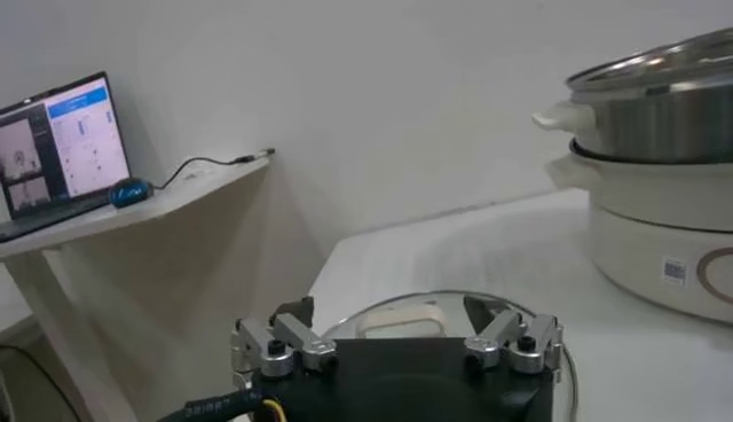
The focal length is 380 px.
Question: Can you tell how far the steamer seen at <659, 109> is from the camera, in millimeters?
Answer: 283

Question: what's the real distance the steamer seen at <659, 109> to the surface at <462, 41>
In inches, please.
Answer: 17.6

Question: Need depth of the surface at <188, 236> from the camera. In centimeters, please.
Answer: 85.5

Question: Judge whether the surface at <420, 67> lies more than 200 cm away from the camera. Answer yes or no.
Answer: No.

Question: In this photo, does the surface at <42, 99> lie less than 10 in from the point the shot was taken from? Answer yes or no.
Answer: No.

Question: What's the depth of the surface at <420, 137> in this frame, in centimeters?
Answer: 72.7

